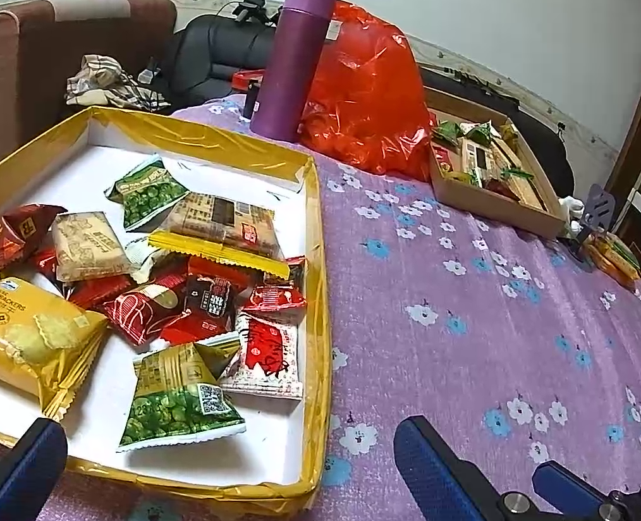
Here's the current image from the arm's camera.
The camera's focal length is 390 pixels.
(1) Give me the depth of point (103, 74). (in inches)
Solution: 43.5 inches
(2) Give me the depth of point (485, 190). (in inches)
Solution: 17.8 inches
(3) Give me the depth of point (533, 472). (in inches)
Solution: 7.9 inches
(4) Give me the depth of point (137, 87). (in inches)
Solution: 50.1 inches
